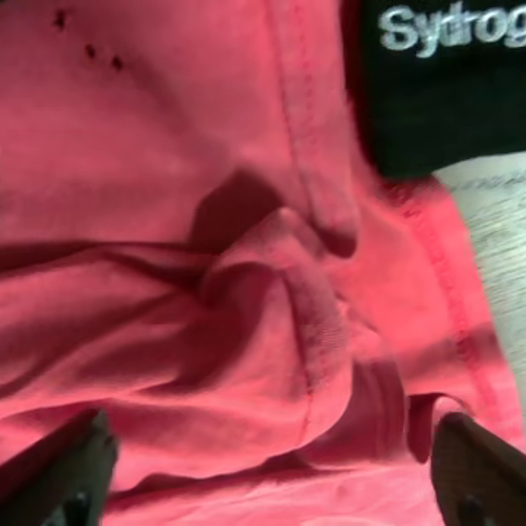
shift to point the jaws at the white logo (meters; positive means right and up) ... (+0.042, +0.075)
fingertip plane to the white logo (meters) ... 0.050
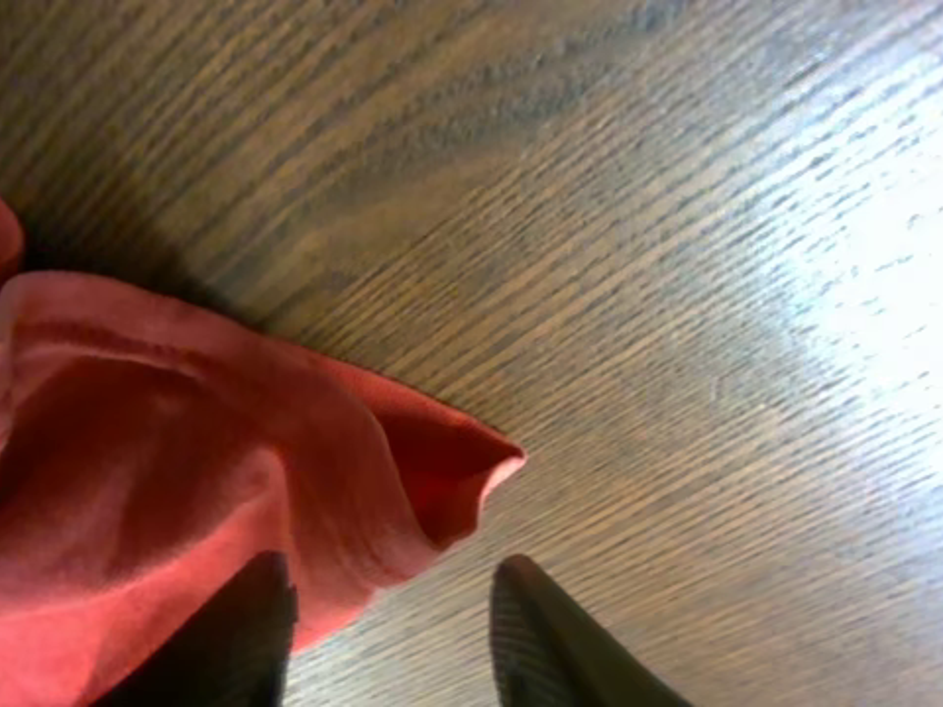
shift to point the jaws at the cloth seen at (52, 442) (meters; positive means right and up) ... (-0.053, +0.016)
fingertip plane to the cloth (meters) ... 0.013
